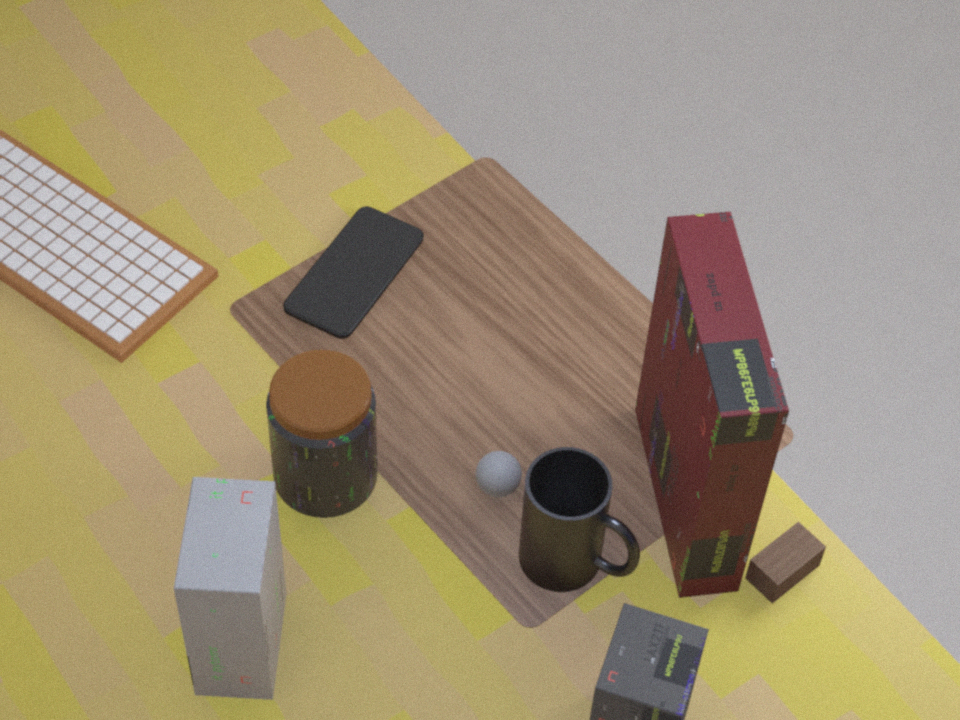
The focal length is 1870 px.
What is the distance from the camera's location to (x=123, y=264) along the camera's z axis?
1735mm

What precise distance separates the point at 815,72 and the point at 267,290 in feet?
4.339

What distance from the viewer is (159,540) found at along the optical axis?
157.7 centimetres

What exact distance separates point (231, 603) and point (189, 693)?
0.160 metres

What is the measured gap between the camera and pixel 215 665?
4.751 feet

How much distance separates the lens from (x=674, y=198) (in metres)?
2.639

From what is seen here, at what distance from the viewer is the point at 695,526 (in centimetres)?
146.7

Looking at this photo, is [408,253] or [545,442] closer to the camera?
[545,442]

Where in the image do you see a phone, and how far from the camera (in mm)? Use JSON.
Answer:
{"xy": [353, 272], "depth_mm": 1747}

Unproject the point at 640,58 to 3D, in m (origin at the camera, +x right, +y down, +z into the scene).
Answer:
(0.241, -0.453, 2.808)

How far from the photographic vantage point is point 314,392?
1512mm

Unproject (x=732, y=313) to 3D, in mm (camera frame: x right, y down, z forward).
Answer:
(190, -35, 1406)

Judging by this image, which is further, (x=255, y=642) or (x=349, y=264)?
(x=349, y=264)

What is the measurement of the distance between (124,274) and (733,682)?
0.669 m

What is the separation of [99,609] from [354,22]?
1490 mm

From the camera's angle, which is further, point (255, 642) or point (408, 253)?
point (408, 253)

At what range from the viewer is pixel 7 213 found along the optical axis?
177.0 centimetres

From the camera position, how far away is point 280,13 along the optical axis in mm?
1969
